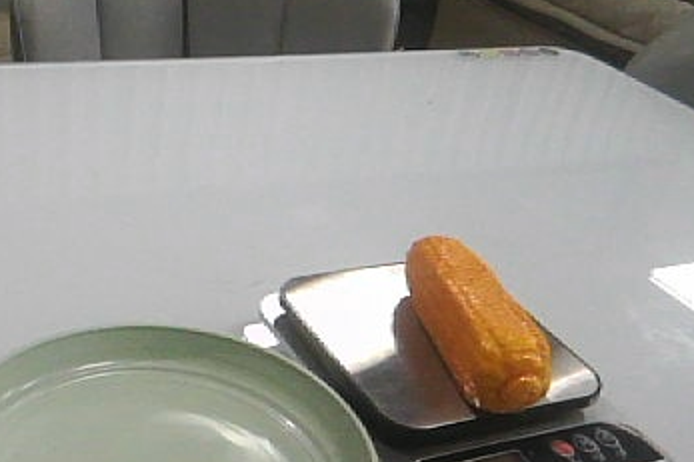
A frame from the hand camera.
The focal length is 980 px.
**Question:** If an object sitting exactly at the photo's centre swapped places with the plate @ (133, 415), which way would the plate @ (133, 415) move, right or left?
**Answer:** right

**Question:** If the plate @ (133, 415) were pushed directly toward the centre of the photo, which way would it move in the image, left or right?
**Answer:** right

